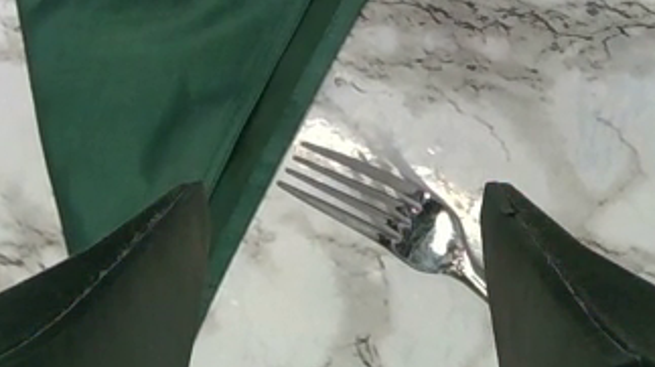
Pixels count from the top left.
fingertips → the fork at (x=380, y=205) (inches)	6
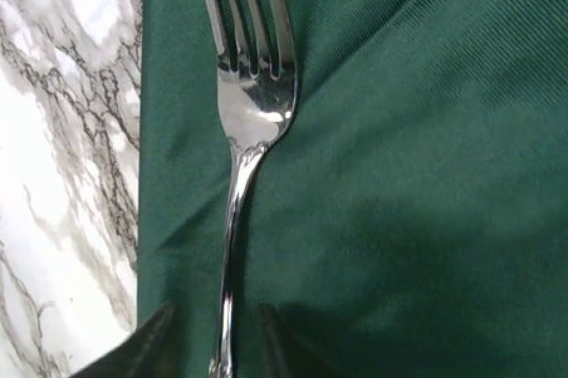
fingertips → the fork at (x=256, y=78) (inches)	3
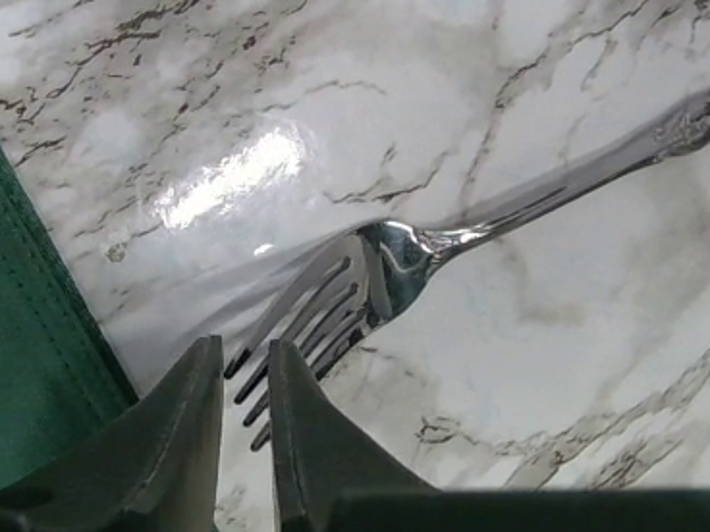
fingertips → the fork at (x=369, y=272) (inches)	2
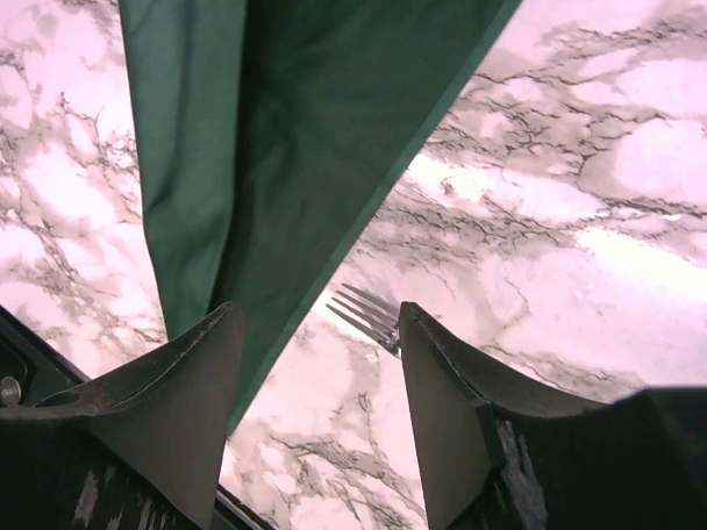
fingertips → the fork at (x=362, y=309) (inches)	6
